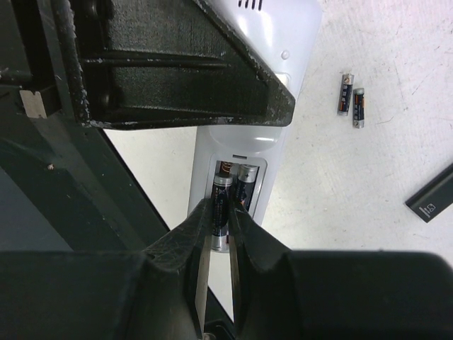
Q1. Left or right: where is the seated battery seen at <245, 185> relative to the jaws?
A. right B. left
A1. A.

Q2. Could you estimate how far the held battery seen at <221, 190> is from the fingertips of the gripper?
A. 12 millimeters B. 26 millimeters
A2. A.

